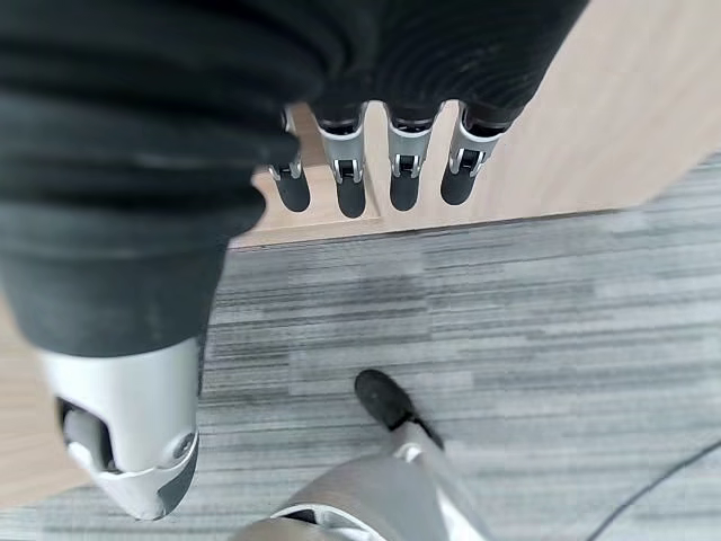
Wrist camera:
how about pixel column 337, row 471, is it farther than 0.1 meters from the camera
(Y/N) Y
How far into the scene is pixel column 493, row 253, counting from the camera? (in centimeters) Close to 63.3 centimeters.
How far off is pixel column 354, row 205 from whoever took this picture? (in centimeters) Looks like 19.7 centimeters.
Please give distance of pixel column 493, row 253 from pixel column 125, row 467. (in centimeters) 63.7 centimeters
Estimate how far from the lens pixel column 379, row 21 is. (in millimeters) Roughly 58 millimeters from the viewpoint.
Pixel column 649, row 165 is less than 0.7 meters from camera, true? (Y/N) Y
